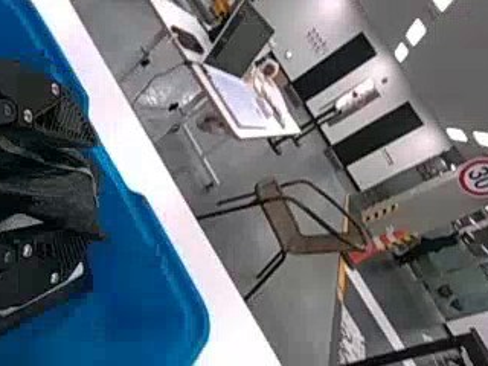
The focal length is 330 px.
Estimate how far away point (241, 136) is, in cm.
102.0
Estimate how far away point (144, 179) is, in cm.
40.7
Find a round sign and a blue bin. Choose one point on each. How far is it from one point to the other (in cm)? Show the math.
Round sign: at (482, 171), depth ≈ 373.4 cm
Blue bin: at (134, 324), depth ≈ 24.7 cm
Gap across the image ≈ 325.1 cm
Depth gap = 373.4 − 24.7 = 348.7 cm
Distance = √(gap across the image² + depth gap²) = √(325.1² + 348.7²) = 476.7 cm
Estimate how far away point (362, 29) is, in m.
7.717
